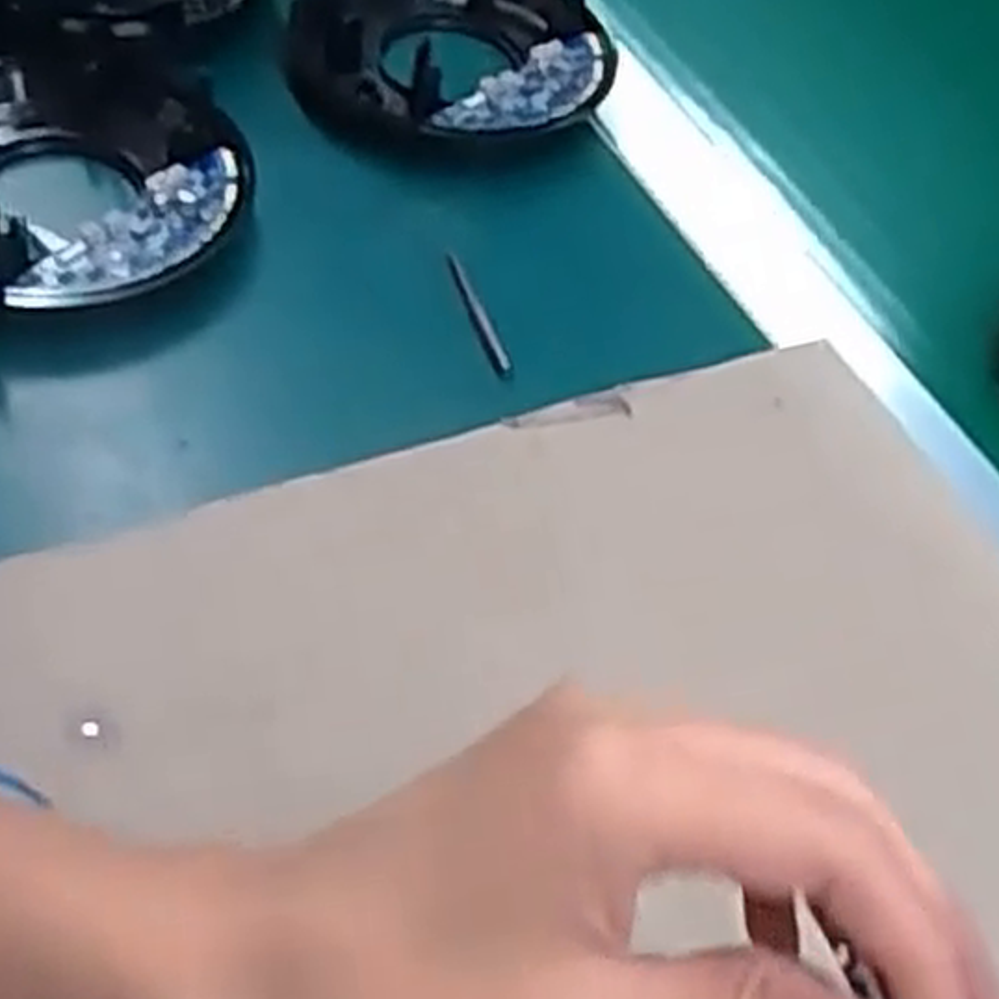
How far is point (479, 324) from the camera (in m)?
0.507
